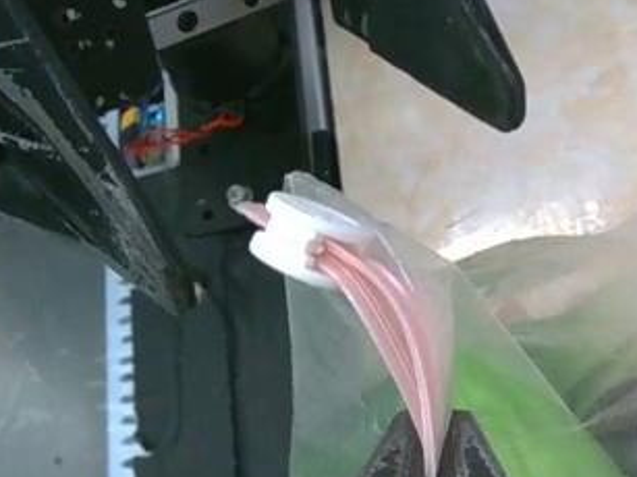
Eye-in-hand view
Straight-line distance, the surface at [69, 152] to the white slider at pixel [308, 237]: 2 inches.
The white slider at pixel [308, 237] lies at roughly 5 inches from the camera.
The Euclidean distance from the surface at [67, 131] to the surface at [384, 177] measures 12 inches.
